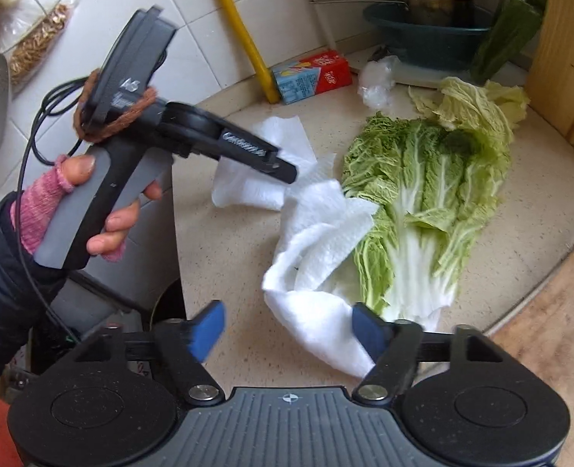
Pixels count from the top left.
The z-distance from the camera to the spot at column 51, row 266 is 15.7 cm.
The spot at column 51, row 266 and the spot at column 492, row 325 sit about 31.8 cm from each other.
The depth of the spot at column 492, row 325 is 15.3 cm.
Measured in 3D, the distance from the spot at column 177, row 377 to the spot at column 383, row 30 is 44.3 cm.
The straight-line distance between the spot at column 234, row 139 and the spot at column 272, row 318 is 13.4 cm.
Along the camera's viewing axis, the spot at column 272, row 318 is 21.6 cm out.
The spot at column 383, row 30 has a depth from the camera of 31.5 cm.
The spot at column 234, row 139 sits 17.7 cm from the camera.
